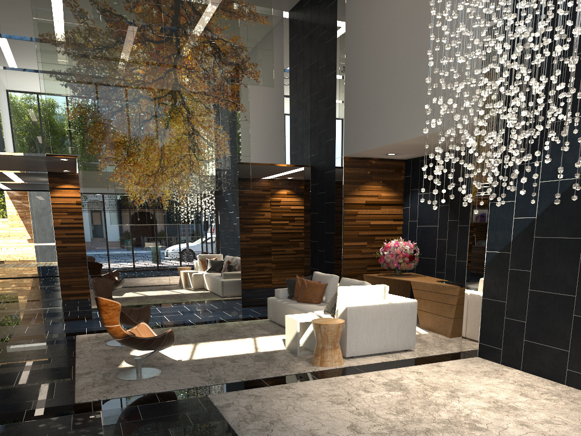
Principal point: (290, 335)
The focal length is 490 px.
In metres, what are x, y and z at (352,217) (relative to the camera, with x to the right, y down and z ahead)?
(1.12, -2.14, 8.90)

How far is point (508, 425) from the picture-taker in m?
4.00

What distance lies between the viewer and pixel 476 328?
607 cm

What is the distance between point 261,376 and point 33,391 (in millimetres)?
2324

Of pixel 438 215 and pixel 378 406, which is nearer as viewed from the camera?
pixel 378 406

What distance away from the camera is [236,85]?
26.6ft

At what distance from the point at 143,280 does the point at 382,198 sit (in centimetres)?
469

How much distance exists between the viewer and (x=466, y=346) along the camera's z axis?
20.5 feet

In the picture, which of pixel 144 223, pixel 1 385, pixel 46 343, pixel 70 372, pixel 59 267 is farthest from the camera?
pixel 59 267

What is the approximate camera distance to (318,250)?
32.5 feet

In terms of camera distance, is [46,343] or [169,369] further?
[46,343]

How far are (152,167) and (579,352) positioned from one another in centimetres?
656

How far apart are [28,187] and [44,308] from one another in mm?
6471

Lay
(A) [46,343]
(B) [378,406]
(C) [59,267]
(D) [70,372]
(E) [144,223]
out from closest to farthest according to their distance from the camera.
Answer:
(B) [378,406] → (D) [70,372] → (A) [46,343] → (E) [144,223] → (C) [59,267]

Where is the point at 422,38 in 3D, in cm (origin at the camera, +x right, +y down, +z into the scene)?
(175, -393, 648)

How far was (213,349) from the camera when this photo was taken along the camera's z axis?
6562mm

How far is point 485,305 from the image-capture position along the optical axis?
5.89 meters

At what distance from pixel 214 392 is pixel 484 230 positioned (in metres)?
3.67

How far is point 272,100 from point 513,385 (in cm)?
707

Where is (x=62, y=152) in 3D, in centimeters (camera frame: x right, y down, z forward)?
(-379, -304, 812)

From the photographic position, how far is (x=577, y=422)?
159 inches

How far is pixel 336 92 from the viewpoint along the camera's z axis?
8.66 metres

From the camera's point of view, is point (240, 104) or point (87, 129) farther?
point (240, 104)
